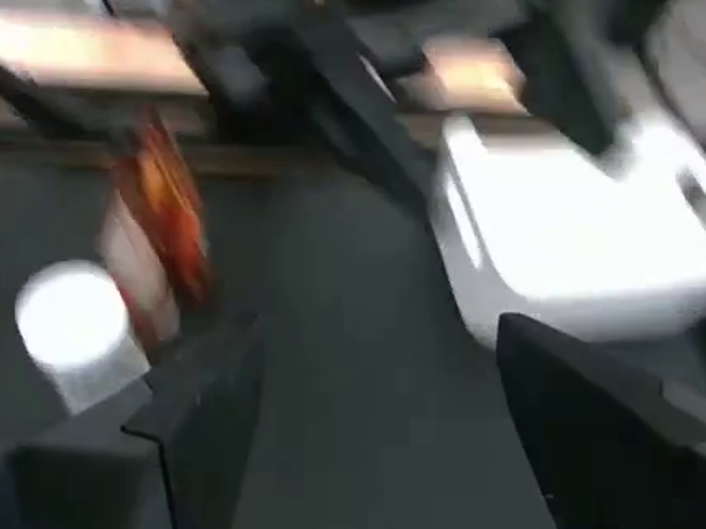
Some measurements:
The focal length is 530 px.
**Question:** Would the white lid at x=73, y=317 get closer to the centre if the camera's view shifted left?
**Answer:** Yes

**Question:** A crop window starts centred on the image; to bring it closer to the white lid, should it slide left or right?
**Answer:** Left

